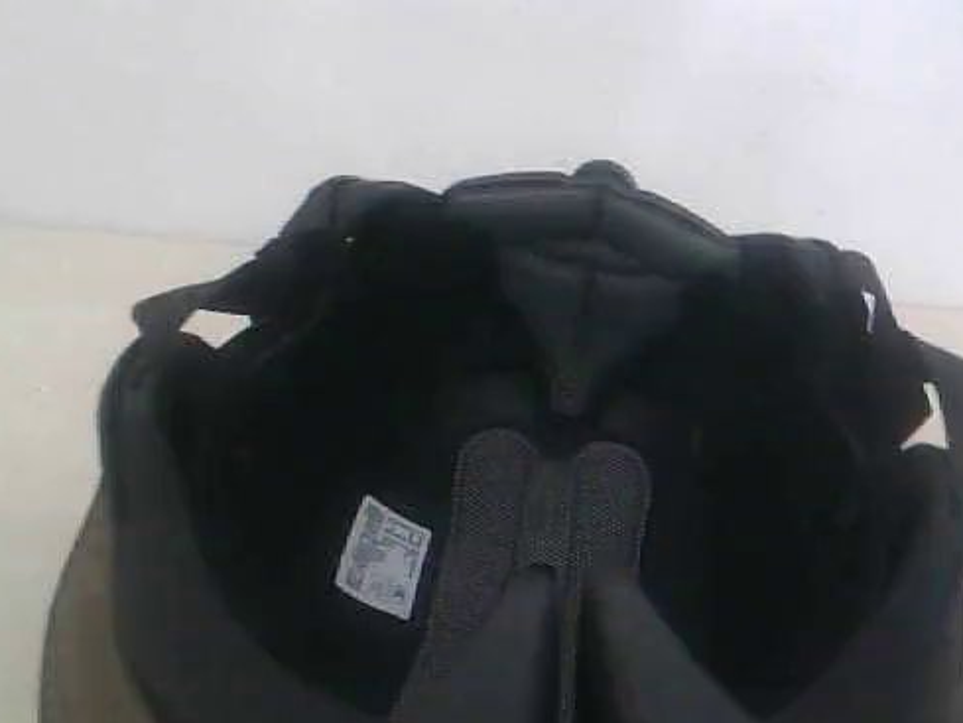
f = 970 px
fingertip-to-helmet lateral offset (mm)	left: 14
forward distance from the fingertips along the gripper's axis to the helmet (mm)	234
